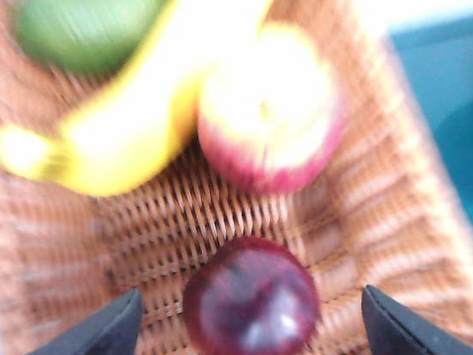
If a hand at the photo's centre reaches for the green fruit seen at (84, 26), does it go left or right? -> Left
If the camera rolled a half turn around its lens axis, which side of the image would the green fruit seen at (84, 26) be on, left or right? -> Right
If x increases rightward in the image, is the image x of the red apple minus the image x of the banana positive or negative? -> Positive
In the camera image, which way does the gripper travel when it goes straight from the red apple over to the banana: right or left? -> Left
